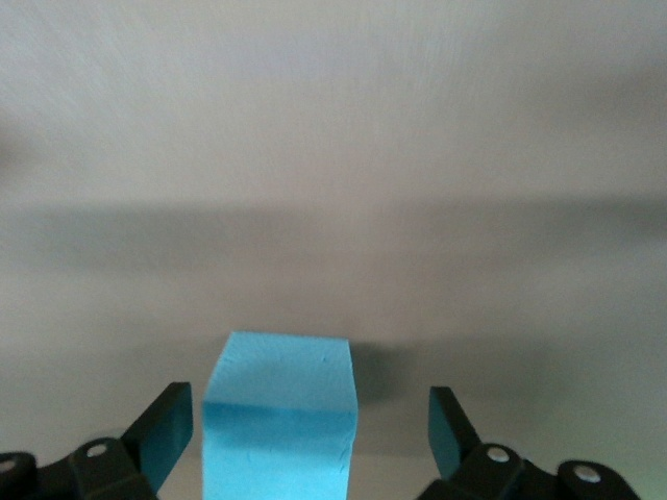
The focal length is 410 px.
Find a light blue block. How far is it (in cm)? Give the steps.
Location: (281, 410)
Edges: (203, 416), (356, 416)
Size in the image = 356 − 203 = 153 px
Actual size ≈ 5.6 cm
Distance from the camera = focal length × actual size / size in the image = 410 × 5.6 / 153 = 15.0 cm
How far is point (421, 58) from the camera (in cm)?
16.9
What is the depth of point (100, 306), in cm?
19.4
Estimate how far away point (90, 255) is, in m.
0.19
